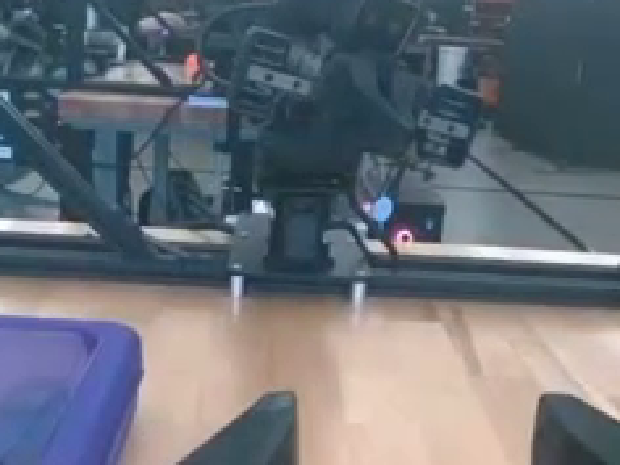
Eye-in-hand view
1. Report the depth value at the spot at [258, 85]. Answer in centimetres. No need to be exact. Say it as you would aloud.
Fifty-nine centimetres.
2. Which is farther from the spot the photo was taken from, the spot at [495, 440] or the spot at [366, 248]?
The spot at [366, 248].
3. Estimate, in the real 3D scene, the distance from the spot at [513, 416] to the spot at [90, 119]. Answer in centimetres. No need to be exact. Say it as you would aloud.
One hundred fifty-nine centimetres.
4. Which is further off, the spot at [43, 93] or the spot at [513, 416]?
The spot at [43, 93].
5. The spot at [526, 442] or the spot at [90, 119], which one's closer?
The spot at [526, 442].
